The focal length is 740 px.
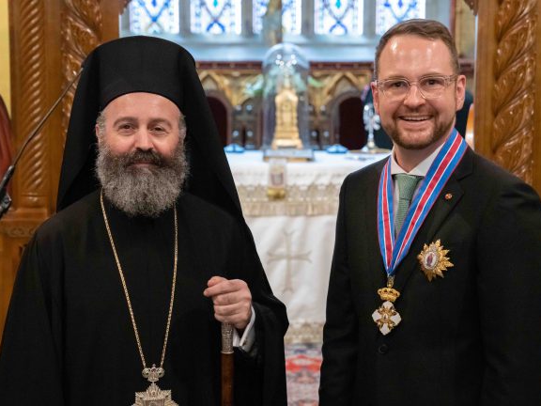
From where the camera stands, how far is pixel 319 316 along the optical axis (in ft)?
20.5

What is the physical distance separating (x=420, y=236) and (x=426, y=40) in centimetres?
60

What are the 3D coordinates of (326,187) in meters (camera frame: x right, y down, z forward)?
(0.47, -0.13, 6.29)

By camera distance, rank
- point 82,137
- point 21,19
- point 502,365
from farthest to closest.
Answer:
point 21,19, point 82,137, point 502,365

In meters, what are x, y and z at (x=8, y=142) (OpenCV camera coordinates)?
(-1.46, -0.34, 4.17)

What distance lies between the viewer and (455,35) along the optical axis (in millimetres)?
10626

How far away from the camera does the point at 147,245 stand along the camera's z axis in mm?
2686

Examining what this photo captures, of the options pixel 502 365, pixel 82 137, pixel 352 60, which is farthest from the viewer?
pixel 352 60

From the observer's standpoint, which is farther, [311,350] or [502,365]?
[311,350]

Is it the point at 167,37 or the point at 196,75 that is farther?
the point at 167,37

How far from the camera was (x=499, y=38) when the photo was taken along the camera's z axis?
4103 mm

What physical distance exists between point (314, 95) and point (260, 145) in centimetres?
108

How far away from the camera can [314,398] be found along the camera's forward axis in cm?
512

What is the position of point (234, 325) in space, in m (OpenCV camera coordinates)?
(-0.12, 0.42, 2.56)

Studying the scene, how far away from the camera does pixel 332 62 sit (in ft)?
35.1

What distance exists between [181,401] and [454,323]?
981 mm

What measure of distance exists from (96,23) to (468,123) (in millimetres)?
2709

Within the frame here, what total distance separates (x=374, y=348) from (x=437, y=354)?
0.67 ft

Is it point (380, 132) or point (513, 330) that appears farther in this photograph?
point (380, 132)

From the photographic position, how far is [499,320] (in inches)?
87.1

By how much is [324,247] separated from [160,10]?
6.46 meters

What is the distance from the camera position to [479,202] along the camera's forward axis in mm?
2282

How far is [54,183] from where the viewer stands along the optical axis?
4131 mm
